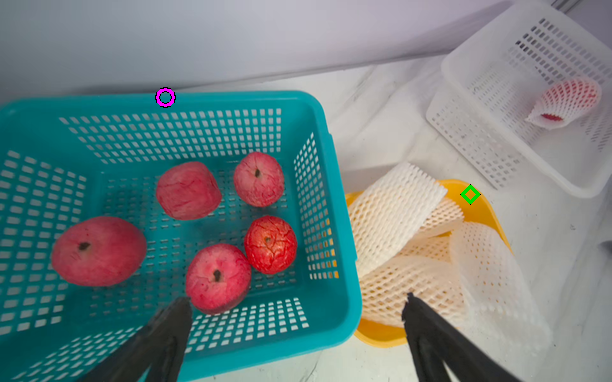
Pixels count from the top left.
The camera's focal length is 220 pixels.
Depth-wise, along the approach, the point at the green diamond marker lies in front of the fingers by 21.1 cm.
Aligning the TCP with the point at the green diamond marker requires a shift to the right.
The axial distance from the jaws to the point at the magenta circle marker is 20.3 cm.
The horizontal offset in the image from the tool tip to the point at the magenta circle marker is 15.5 cm left.
